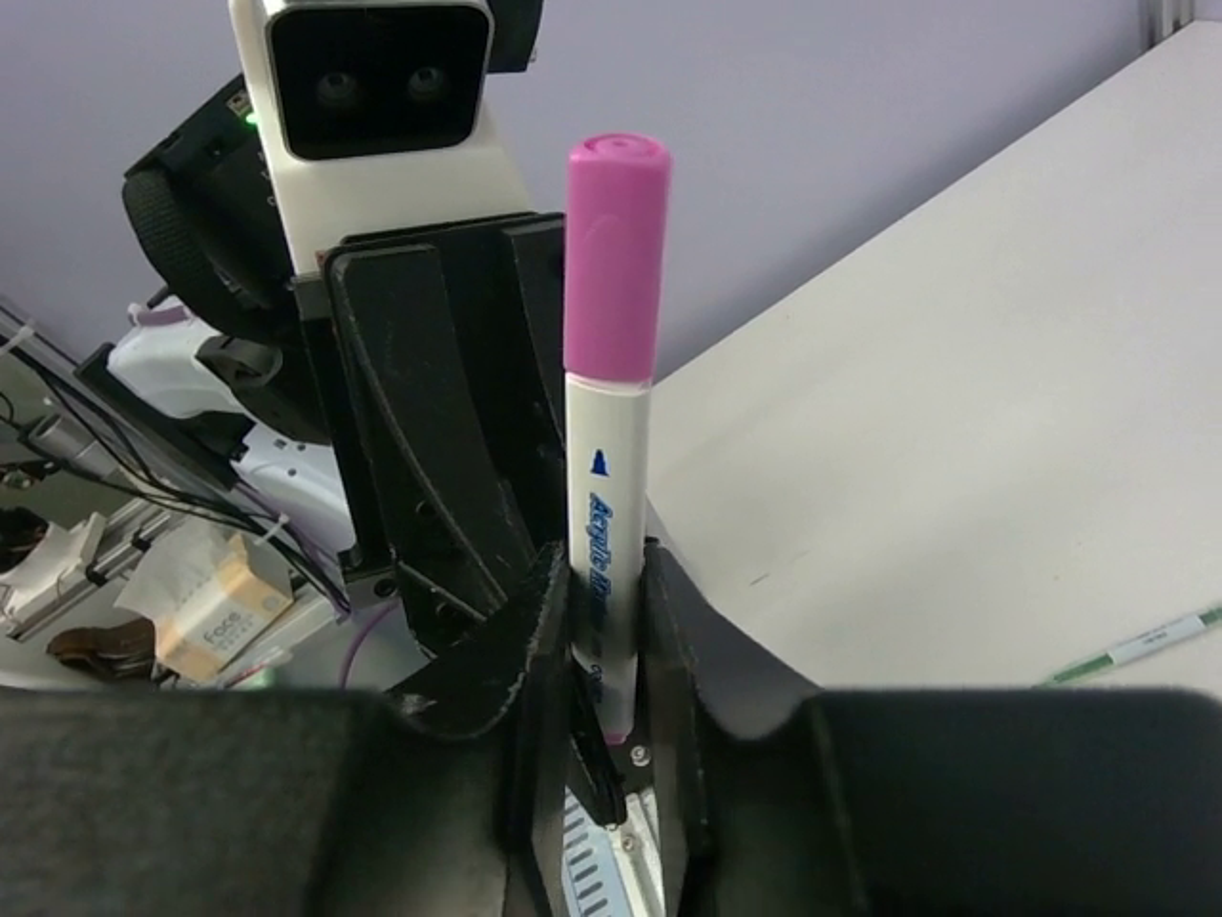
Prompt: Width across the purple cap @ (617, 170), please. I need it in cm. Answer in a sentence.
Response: To fit around the purple cap @ (617, 170), the fingers should spread 1.3 cm.

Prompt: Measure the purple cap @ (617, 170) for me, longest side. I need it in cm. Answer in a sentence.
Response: The longest side of the purple cap @ (617, 170) is approximately 3.3 cm.

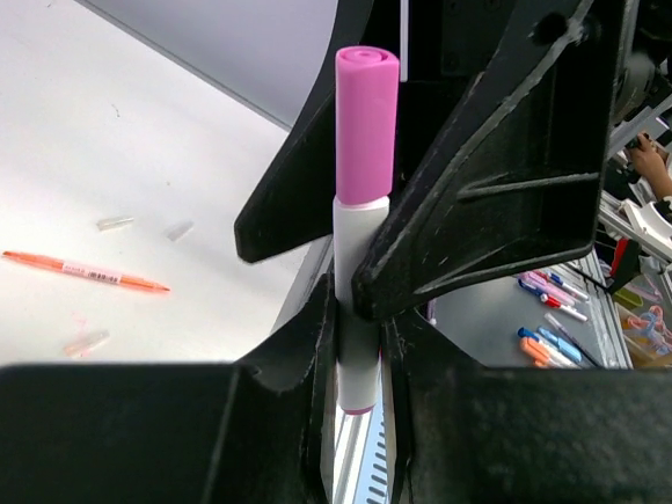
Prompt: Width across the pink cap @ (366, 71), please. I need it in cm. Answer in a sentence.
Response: To fit around the pink cap @ (366, 71), the fingers should spread 1.2 cm.

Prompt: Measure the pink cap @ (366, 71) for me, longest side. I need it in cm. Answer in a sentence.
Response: The longest side of the pink cap @ (366, 71) is approximately 3.2 cm.

